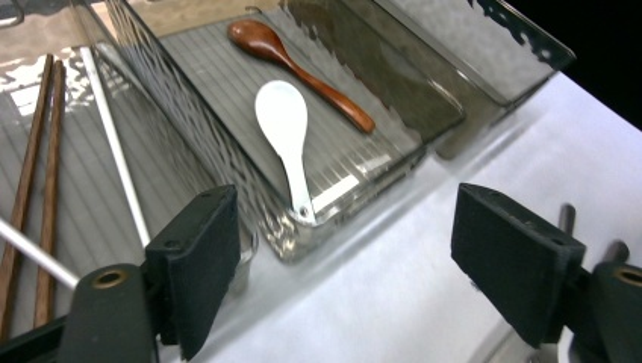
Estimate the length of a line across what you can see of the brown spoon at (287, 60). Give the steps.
True span ≈ 16.1 cm
Endpoints: (232, 22), (367, 115)
Span in pixels = √((367 − 232)² + (115 − 22)²) = 164 px
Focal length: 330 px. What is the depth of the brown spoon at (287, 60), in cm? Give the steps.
Depth = focal length × true span / span in pixels = 330 × 16.1 / 164 = 32.4 cm
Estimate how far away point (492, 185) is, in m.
0.309
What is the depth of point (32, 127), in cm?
22.8
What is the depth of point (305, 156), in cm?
27.6
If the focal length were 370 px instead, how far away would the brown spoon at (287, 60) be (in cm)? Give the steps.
Depth = focal length × true span / span in pixels = 370 × 16.1 / 164 = 36.3 cm
